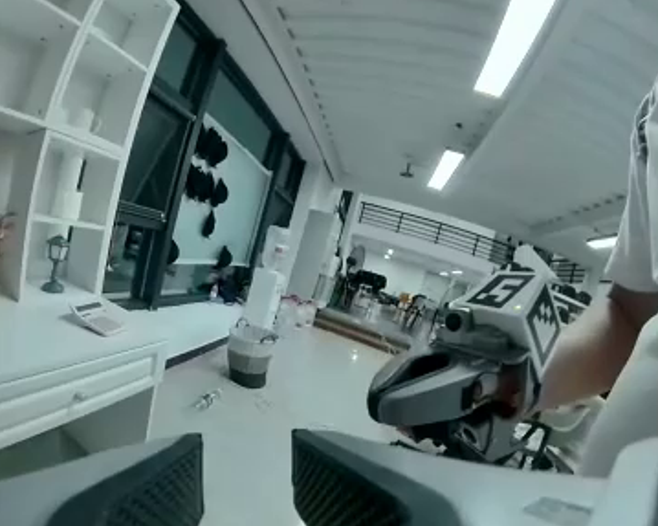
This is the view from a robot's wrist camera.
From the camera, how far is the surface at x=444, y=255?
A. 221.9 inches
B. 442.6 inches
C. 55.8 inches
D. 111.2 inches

A

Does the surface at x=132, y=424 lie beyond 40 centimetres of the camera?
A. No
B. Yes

B

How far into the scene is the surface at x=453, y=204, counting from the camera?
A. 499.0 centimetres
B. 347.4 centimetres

A

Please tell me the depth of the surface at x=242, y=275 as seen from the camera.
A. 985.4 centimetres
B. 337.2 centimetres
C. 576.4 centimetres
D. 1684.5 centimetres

B

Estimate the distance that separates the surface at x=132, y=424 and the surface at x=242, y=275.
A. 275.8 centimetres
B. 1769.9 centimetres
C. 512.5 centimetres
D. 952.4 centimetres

A

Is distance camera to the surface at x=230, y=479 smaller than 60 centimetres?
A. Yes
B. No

B

